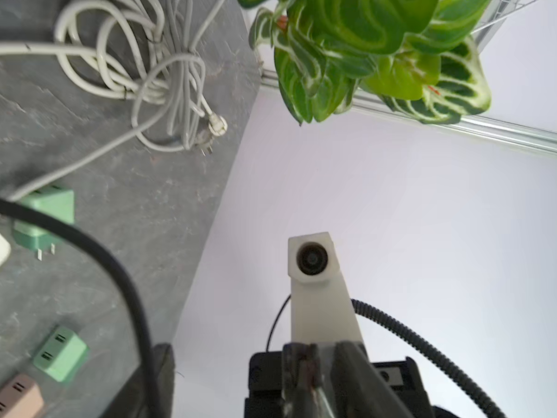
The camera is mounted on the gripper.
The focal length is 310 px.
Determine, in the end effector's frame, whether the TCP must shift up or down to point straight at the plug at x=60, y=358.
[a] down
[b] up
[a]
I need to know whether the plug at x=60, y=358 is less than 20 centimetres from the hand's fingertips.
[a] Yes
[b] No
[b]
